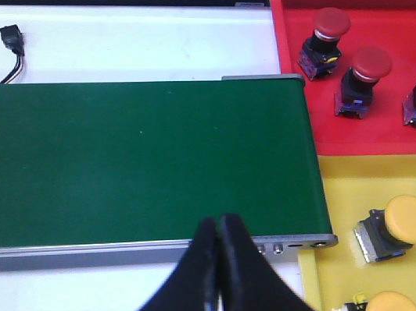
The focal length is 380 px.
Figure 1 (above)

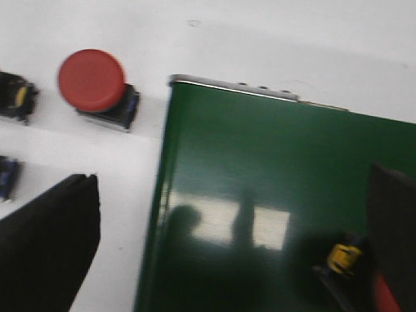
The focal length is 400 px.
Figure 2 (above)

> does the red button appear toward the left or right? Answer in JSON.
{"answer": "left"}
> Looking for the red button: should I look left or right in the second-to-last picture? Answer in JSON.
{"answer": "right"}
